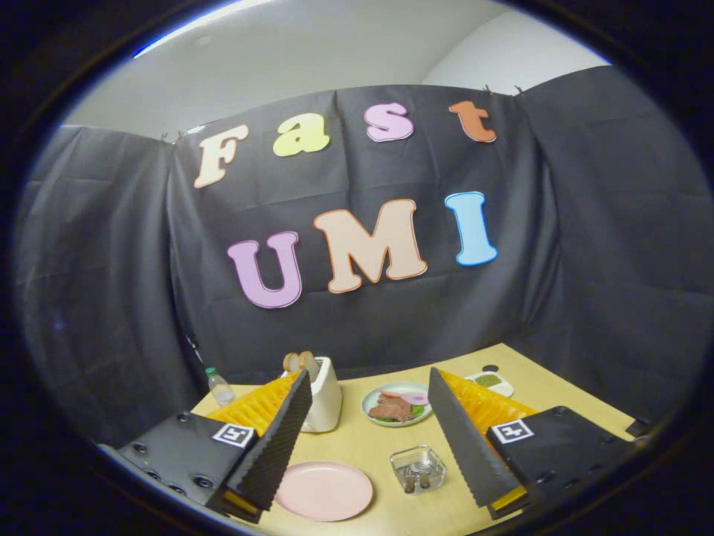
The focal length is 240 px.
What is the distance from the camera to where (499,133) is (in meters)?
0.794

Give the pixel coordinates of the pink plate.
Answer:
[325,490]

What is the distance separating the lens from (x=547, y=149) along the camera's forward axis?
0.691 m

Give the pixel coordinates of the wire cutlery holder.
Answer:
(419, 469)

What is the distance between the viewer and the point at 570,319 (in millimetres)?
674

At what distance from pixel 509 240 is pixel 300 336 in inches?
34.32

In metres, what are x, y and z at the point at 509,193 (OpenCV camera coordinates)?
(0.592, -0.345, 0.785)

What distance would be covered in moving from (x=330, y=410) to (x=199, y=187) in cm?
109.2

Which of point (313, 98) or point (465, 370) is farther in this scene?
point (313, 98)

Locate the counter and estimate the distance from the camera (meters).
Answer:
(370, 439), 0.437 meters

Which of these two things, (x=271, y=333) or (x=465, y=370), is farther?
(x=271, y=333)

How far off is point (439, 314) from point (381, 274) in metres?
0.264

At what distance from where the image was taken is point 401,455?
0.360m

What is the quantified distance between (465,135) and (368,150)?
428 millimetres

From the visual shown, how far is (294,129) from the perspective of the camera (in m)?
0.838

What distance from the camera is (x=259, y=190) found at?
2.760 ft

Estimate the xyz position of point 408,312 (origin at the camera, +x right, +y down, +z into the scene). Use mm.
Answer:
(177, 175, 813)

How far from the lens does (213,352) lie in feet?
2.807

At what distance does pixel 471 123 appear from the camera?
0.806 metres
